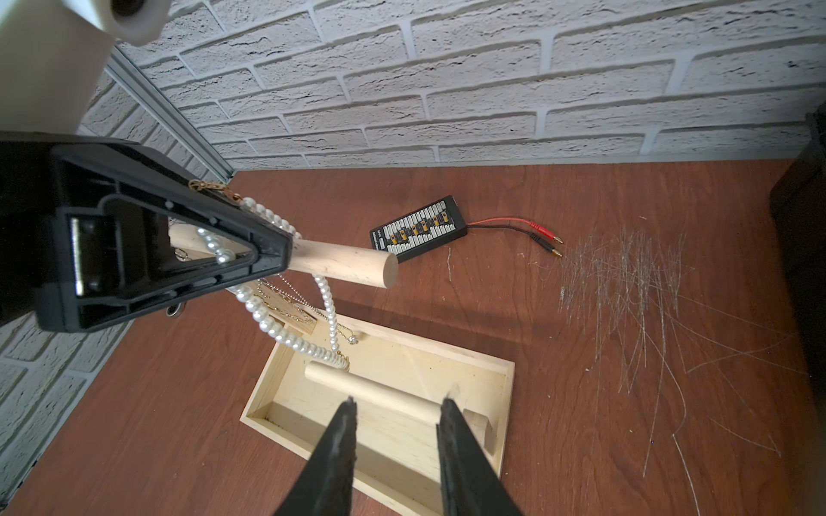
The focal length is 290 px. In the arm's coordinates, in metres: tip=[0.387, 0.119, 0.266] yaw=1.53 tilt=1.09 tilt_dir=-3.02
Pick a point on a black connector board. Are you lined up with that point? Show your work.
Black connector board: pixel (431, 226)
Spot straight below the gripper: (475, 450)
Error right in the picture ~ -0.026 m
Error up in the picture ~ 0.265 m
Picture right, in the arm's axes = (cos(yaw), sin(yaw)) = (cos(1.53), sin(1.53)) = (0.041, 0.999)
Picture up, in the arm's axes = (-sin(yaw), cos(yaw)) = (-0.999, 0.041)
Move = error right * picture right + error up * picture up = -0.026 * (0.041, 0.999) + 0.265 * (-0.999, 0.041) = (-0.266, -0.015) m
Target = tip + move = (0.387, 0.119) + (-0.266, -0.015) = (0.121, 0.104) m
Distance to move = sqrt((-0.266)**2 + (-0.015)**2) = 0.266 m
Lined up (within 0.02 m)? 0.266 >= 0.02, so no
